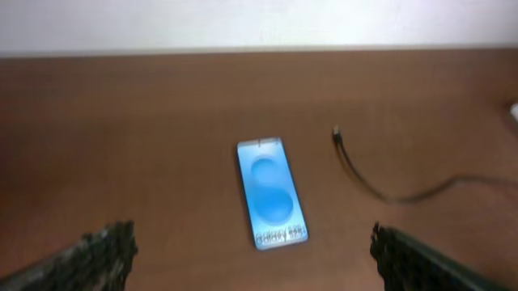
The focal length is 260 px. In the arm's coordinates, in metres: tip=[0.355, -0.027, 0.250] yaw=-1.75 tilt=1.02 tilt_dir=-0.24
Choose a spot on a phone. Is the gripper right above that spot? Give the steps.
Phone: pixel (279, 229)
Spot straight below the gripper: (238, 288)
Offset right in the image ~ 0.051 m
Offset up in the image ~ 0.069 m
Image right, in the arm's axes = (cos(yaw), sin(yaw)) = (cos(-1.75), sin(-1.75)) = (-0.178, -0.984)
Image up, in the arm's axes = (-sin(yaw), cos(yaw)) = (0.984, -0.178)
Move = offset right * image right + offset up * image up = 0.051 * (-0.178, -0.984) + 0.069 * (0.984, -0.178) = (0.059, -0.062) m
New position = tip + move = (0.355, -0.027) + (0.059, -0.062) = (0.414, -0.089) m
Distance to move = sqrt(0.059**2 + (-0.062)**2) = 0.086 m
Lined up (within 0.02 m)? 0.086 >= 0.02, so no
